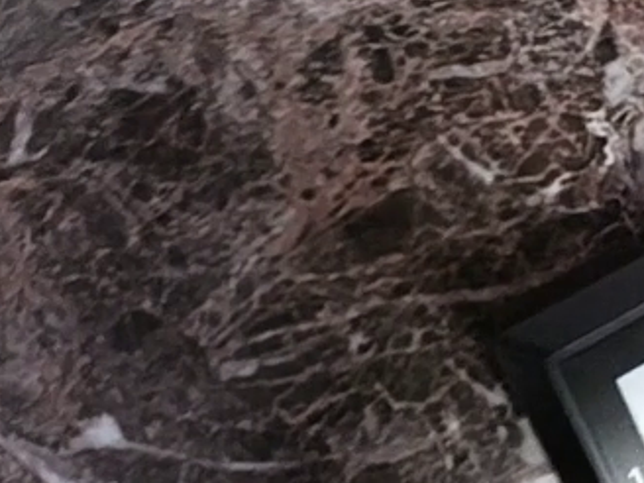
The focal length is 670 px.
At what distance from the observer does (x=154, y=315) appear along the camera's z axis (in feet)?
0.377

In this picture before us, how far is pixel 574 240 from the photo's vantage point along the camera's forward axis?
0.105 metres

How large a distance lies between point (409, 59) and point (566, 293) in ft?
0.152

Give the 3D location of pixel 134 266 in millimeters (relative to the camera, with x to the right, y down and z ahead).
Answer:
(-33, 4, 115)

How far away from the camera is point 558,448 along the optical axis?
0.097 meters

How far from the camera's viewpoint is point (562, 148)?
104 millimetres

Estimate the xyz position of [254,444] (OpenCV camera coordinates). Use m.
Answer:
(-0.012, 0.035, 0.115)

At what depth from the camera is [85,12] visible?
0.112 metres

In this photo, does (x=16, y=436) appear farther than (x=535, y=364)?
Yes

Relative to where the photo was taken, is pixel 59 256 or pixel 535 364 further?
pixel 59 256

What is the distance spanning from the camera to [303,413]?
113mm

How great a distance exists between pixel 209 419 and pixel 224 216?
3.5 centimetres

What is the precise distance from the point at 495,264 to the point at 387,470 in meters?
0.040

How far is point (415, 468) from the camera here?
0.111 meters

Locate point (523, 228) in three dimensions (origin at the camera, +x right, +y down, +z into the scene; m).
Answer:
(0.033, -0.002, 0.106)

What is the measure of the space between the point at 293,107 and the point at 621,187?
0.056m

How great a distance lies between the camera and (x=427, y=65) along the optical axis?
106 millimetres

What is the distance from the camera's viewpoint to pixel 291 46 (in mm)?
108

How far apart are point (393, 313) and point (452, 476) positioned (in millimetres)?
31
